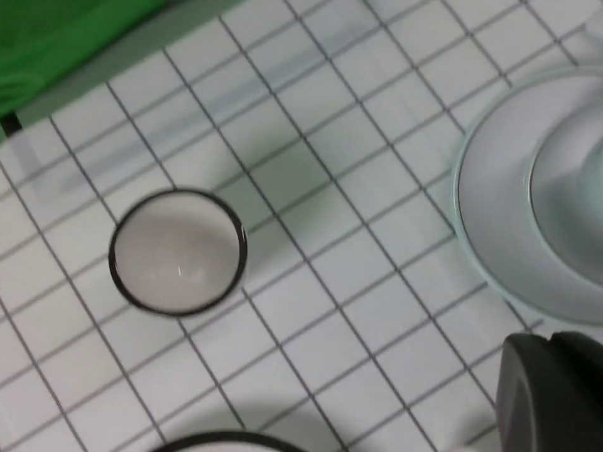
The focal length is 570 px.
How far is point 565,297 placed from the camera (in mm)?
350

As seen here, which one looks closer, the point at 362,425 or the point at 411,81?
the point at 362,425

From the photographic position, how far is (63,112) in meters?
0.42

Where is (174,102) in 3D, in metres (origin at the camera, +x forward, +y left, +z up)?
(0.412, 0.090, 0.088)

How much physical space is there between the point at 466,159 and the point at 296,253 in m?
0.13

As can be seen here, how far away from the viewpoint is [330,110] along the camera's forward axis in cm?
40.2

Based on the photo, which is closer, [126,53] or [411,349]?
[411,349]

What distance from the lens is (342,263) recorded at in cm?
38.2

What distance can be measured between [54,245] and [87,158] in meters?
0.06

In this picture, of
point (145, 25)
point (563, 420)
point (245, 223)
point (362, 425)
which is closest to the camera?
point (563, 420)

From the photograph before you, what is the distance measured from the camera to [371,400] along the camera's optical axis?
1.196 feet

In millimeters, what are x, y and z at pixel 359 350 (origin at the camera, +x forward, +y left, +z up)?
(370, -38, -82)

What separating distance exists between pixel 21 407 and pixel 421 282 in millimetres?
277

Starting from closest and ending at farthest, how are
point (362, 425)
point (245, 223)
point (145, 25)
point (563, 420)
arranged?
point (563, 420) → point (362, 425) → point (245, 223) → point (145, 25)

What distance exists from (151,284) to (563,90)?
29.4cm

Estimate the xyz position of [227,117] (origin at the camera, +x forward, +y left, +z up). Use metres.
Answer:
(0.407, 0.053, 0.077)

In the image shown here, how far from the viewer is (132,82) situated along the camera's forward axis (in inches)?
16.42

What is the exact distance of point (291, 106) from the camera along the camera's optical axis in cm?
40.4

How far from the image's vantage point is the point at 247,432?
0.35 meters

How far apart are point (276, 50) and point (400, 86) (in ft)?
0.31

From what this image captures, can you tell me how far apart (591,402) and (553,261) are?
29.0 cm

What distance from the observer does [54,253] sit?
0.40m

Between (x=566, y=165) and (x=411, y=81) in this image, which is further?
(x=411, y=81)
